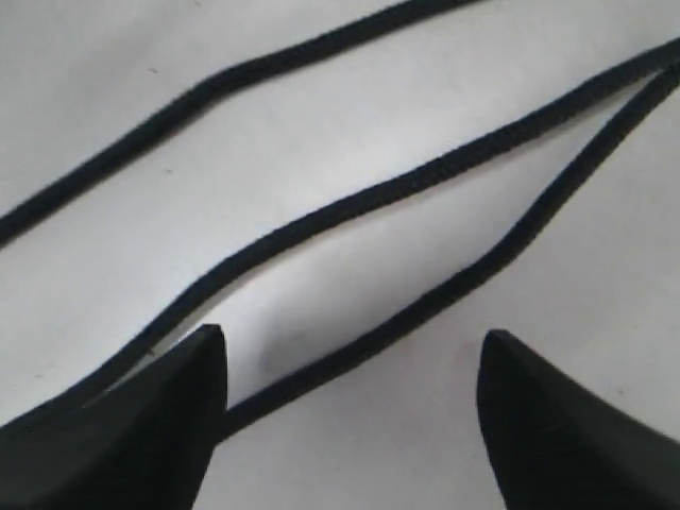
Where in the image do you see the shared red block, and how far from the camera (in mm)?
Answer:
This photo doesn't show any shared red block.
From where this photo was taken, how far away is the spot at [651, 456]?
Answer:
~69 mm.
